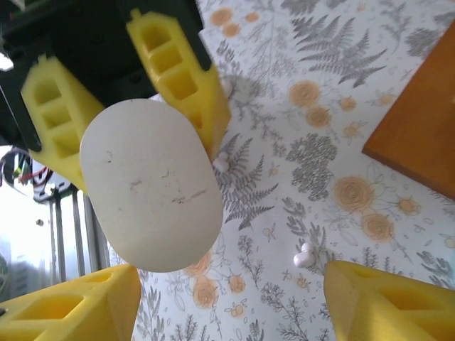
> If the goal is to get the white earbud seen at (306, 258) nearer the photo's vertical midline, should I tap its right or left side?
Right.
> After exchanging the two side halves of this picture, would the right half contain the white earbud seen at (306, 258)?
No.
